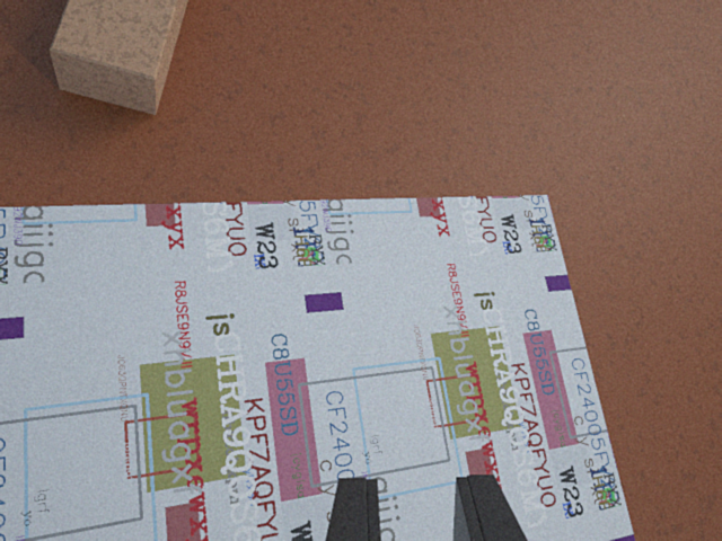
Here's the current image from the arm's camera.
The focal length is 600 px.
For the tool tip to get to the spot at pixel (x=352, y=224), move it 12 millimeters left, 13 millimeters up and 152 millimeters forward.
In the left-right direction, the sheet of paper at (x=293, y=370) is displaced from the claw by 34 millimeters left.
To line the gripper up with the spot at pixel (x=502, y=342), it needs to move 52 millimeters right.
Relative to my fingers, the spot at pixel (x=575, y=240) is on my right.
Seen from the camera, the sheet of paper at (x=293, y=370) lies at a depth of 225 millimeters.
